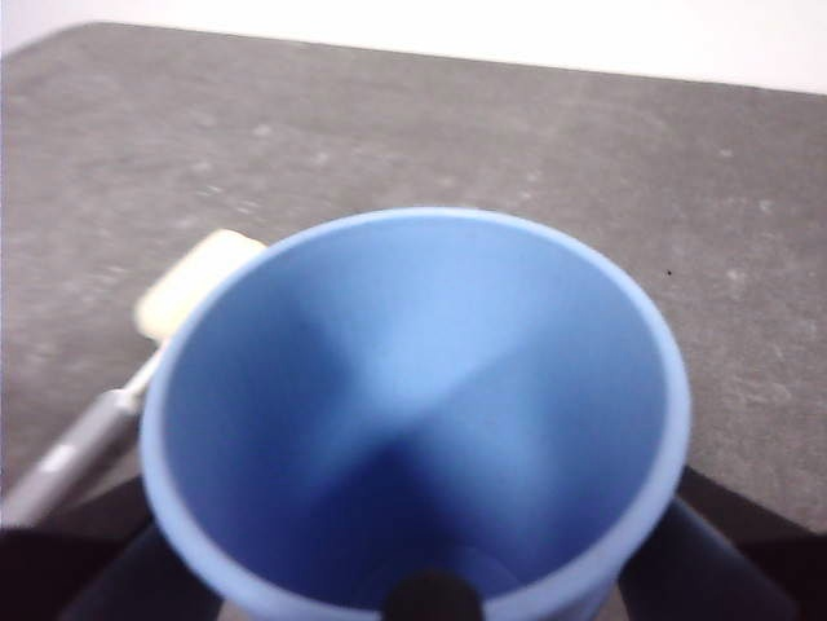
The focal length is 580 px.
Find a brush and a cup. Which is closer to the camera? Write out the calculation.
Brush: pixel (115, 400), depth ≈ 30.9 cm
Cup: pixel (415, 390), depth ≈ 12.8 cm
Depths: 12.8 < 30.9
Closer to the camera: cup
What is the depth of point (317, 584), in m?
0.125
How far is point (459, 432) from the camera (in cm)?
13.3
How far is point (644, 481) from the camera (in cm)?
7.1
